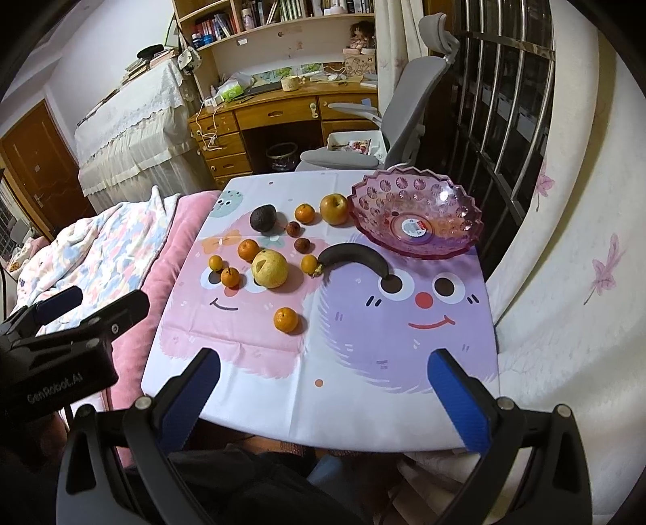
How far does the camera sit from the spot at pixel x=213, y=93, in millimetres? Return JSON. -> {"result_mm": 1285}
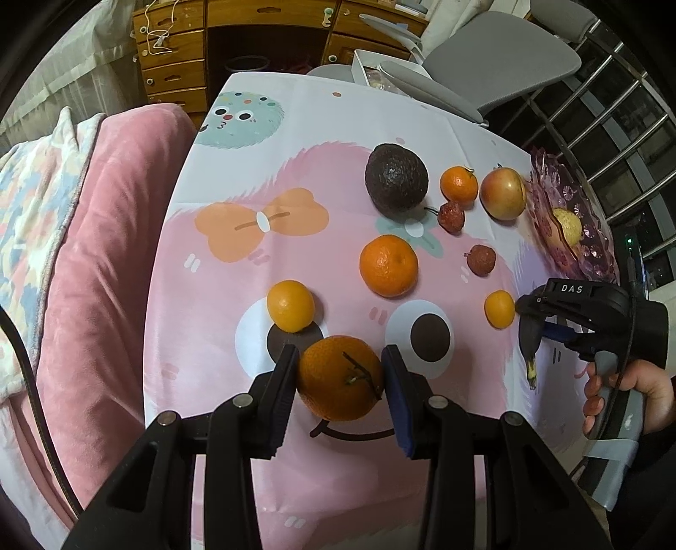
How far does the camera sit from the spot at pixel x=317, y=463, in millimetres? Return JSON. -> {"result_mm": 159}
